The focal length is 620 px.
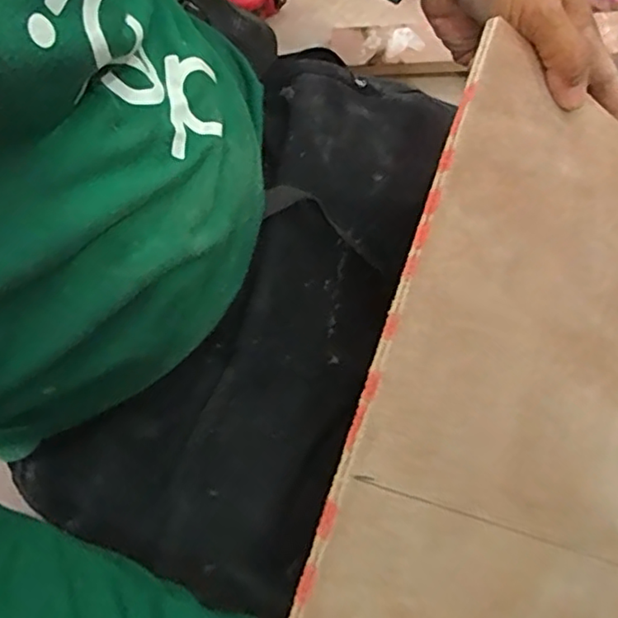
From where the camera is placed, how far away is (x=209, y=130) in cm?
35.2

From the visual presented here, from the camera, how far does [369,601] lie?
326 millimetres

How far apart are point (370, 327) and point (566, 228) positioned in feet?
0.504

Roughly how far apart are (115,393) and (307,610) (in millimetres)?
179

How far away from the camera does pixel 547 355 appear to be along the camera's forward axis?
15.26 inches

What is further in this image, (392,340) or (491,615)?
(491,615)

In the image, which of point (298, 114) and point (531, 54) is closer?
point (531, 54)

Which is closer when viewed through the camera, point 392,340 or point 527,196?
point 392,340

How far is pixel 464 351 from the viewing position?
34.8 cm

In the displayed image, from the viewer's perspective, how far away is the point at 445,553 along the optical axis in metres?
0.351

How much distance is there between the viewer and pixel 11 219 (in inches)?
10.71

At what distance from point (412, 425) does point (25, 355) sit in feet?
0.642

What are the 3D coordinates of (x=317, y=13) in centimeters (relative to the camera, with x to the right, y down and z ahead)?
(0.9, -32.8, 64.5)

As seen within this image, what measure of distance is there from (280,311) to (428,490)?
17.2 centimetres

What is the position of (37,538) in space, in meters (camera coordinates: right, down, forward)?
(-0.154, 0.127, 0.369)

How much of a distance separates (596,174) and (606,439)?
0.174 m

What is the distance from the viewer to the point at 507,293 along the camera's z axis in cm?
36.8

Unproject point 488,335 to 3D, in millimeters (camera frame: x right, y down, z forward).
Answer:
(102, 13, 358)

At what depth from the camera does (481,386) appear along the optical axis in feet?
1.165

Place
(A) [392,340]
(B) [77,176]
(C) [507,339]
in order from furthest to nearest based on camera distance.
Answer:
(C) [507,339], (A) [392,340], (B) [77,176]

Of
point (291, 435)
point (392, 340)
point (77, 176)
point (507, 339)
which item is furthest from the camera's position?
point (291, 435)

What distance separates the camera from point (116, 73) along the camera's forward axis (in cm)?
30.9

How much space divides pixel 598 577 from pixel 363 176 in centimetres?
30.7
